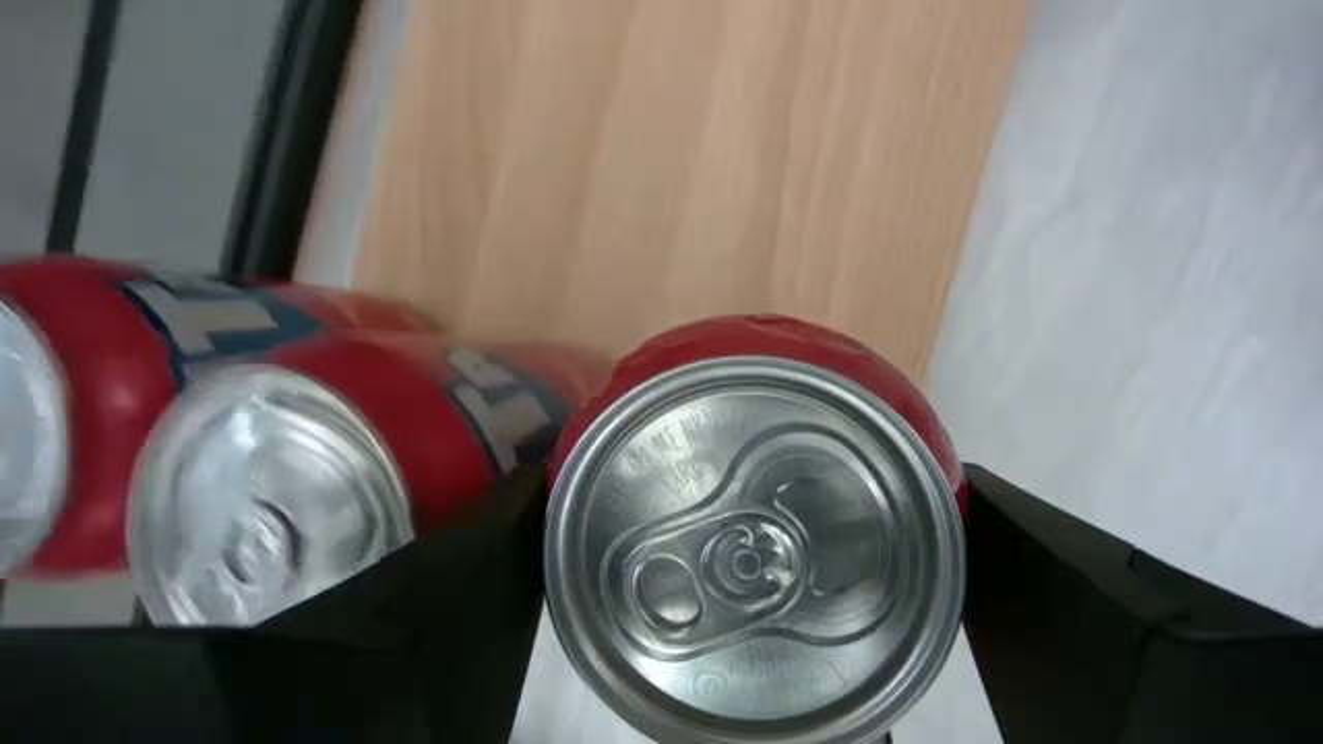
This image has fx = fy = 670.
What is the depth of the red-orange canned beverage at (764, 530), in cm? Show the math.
Real span ≈ 5.2 cm
Endpoints: (548, 530), (962, 530)
Span in pixels = 962 − 548 = 414 px
Depth = focal length × real span ÷ span in pixels = 670 × 5.2 ÷ 414 = 8.4 cm
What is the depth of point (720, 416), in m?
0.084
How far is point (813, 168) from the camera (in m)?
0.204
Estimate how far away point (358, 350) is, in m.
0.113
